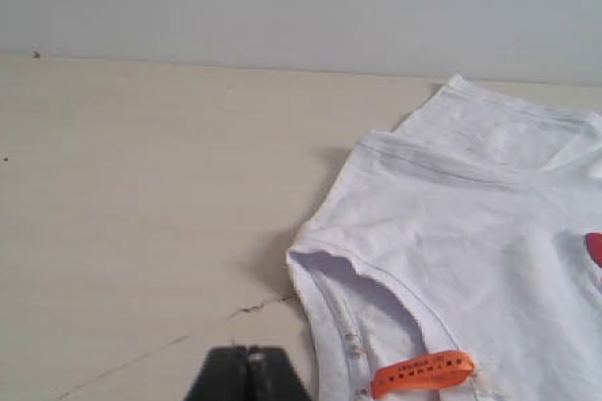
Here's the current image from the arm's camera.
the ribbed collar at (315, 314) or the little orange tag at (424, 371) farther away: ribbed collar
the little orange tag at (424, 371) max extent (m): 0.05
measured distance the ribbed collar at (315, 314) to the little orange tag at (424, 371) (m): 0.08
